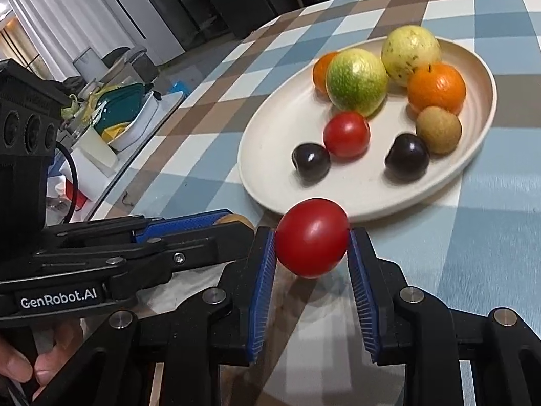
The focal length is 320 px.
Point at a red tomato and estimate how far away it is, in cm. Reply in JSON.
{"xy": [312, 237], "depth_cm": 12.3}
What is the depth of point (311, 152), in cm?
21.9
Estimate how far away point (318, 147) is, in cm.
22.2
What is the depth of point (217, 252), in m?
0.157
